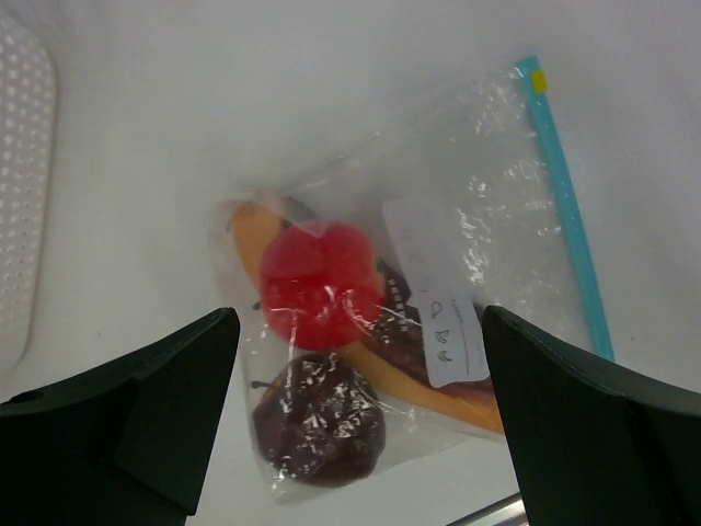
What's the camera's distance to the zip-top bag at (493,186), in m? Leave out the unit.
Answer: 0.307
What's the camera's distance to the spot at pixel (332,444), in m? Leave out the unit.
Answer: 0.265
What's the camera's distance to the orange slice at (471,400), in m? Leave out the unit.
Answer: 0.297
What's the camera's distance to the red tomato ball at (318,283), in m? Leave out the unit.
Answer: 0.233
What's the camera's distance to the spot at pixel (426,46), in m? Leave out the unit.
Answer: 0.307
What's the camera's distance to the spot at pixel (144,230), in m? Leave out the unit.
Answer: 0.351
